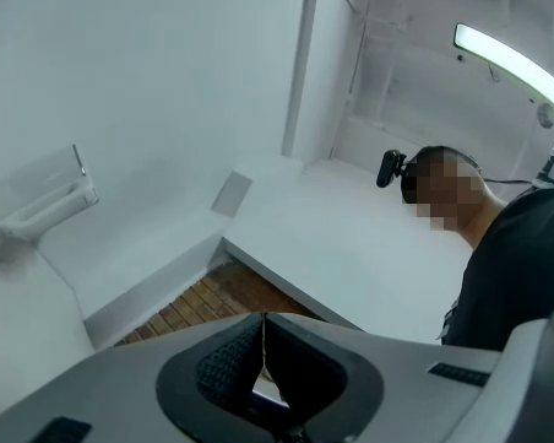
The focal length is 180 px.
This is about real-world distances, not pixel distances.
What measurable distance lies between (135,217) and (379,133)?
194.5cm

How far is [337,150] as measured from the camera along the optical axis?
1.804 metres

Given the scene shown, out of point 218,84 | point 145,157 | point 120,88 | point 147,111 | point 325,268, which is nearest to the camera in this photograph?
point 120,88

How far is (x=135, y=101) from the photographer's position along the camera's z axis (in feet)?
1.222

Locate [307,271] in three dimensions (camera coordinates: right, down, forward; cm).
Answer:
(12.0, 19.8, 71.4)

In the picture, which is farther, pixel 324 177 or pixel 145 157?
pixel 324 177

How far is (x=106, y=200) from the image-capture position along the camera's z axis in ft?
1.390

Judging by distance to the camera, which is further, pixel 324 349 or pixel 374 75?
pixel 374 75

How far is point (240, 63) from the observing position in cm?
58.6

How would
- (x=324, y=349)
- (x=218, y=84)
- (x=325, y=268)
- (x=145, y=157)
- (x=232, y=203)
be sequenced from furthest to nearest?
(x=232, y=203) > (x=325, y=268) > (x=218, y=84) > (x=145, y=157) > (x=324, y=349)

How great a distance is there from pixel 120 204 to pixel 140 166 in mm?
138

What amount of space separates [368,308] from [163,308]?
30.81 inches

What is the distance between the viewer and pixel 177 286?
66.1cm

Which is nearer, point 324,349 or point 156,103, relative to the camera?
point 324,349

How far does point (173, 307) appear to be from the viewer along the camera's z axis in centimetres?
62.5

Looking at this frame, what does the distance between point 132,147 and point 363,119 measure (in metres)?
1.887

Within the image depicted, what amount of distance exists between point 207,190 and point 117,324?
644 mm

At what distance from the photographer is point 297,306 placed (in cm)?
73.5

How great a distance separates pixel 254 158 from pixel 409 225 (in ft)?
3.507

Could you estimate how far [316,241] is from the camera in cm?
85.7

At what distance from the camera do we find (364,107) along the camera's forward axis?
1558 mm

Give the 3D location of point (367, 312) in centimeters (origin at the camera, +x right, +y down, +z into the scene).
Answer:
(33.1, 32.7, 60.5)

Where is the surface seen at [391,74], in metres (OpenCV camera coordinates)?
(1.037, -1.292, 1.262)
